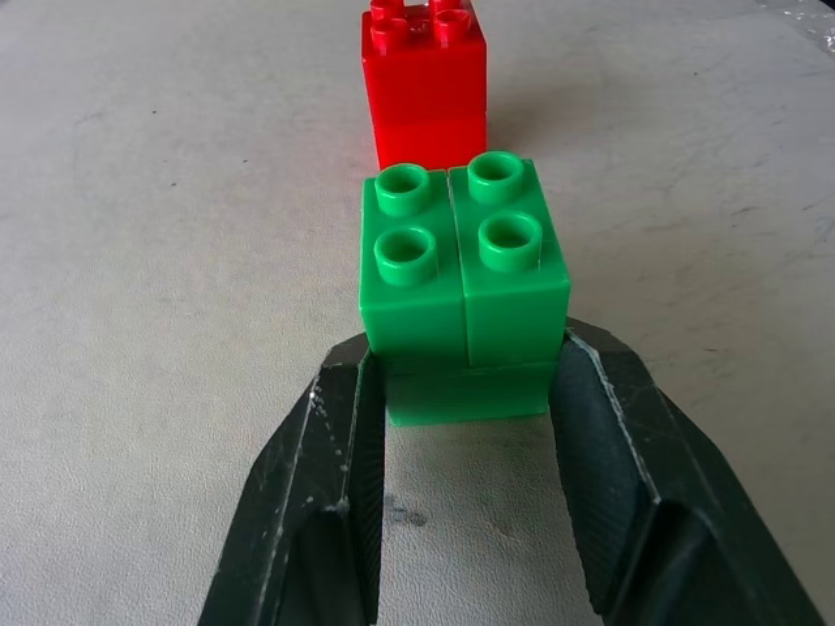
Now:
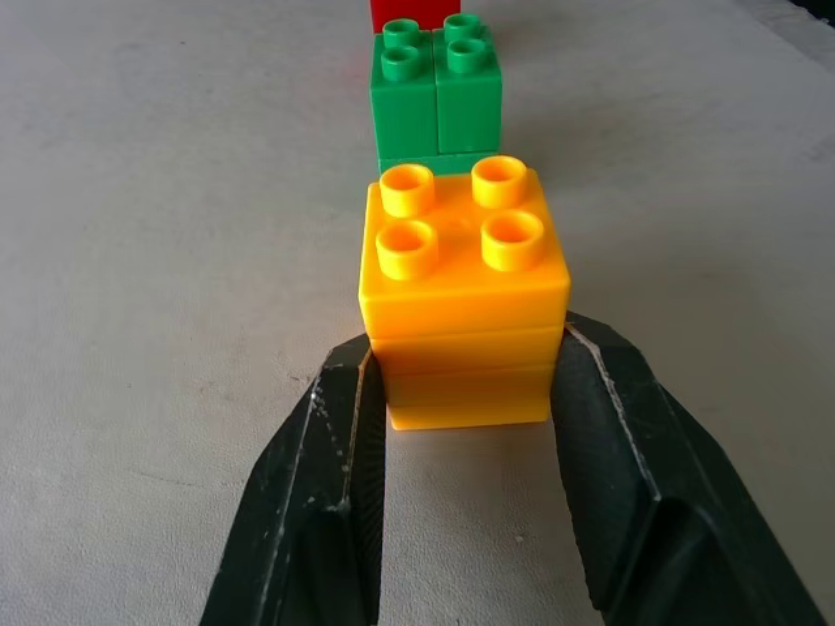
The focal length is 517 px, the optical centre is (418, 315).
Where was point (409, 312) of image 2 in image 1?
moved
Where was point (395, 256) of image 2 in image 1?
moved
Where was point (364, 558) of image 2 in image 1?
on the gripper
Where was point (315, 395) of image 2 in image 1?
on the gripper
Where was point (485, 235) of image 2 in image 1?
moved
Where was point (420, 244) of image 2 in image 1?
moved
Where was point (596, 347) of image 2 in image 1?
on the gripper
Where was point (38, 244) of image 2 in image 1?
out of view
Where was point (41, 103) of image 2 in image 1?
out of view
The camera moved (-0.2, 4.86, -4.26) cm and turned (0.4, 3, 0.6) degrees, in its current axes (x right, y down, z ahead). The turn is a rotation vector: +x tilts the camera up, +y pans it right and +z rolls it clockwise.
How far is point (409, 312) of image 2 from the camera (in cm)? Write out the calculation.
In image 1: it moved, so can't triangulate
Depth: about 8.2 cm
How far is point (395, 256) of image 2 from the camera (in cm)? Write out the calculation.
In image 1: it moved, so can't triangulate
Depth: about 7.9 cm
